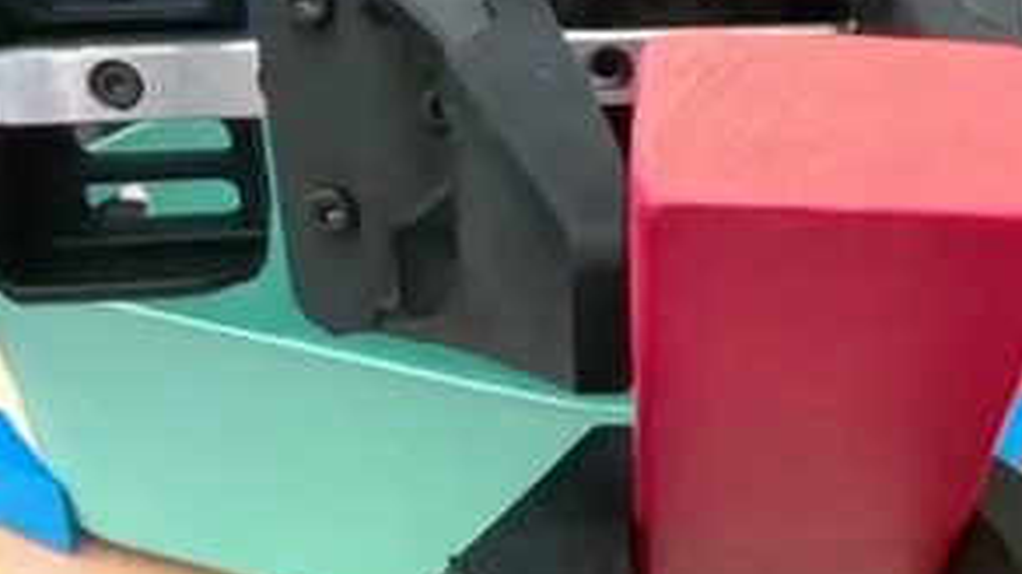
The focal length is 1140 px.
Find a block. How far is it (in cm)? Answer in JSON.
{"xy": [859, 166], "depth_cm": 6.4}
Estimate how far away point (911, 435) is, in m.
0.077
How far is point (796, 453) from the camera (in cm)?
7.9
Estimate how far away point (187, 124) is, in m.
0.168
